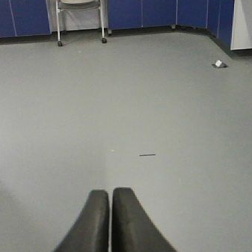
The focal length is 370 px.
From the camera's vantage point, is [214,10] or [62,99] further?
[214,10]

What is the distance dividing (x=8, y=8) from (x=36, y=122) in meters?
1.973

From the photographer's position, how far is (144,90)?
2.705 meters

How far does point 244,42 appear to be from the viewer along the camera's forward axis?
123.19 inches

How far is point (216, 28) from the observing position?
3.452 metres

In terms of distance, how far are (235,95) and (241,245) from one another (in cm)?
135.3

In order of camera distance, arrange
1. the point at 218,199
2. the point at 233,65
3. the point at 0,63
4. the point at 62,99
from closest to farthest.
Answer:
the point at 218,199 → the point at 62,99 → the point at 233,65 → the point at 0,63

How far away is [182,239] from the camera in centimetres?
145.0

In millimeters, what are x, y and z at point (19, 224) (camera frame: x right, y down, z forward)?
(-449, 415, 1534)

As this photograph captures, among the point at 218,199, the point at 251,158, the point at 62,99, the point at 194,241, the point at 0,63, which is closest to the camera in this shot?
the point at 194,241

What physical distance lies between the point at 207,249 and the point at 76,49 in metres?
2.686

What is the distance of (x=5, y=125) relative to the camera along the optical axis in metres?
2.315

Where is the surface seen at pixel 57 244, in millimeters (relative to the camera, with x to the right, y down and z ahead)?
(-266, 465, 1424)

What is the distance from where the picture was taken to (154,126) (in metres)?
2.229

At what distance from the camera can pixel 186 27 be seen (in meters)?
4.175

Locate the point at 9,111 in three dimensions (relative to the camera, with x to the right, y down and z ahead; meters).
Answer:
(-0.802, -0.096, 2.479)

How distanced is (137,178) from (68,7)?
252.7 cm

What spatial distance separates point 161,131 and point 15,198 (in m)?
0.930

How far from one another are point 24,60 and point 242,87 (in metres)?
1.997

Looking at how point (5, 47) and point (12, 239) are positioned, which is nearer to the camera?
point (12, 239)

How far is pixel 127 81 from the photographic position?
2879 millimetres

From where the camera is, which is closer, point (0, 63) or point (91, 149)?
point (91, 149)

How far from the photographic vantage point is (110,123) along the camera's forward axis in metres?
2.288
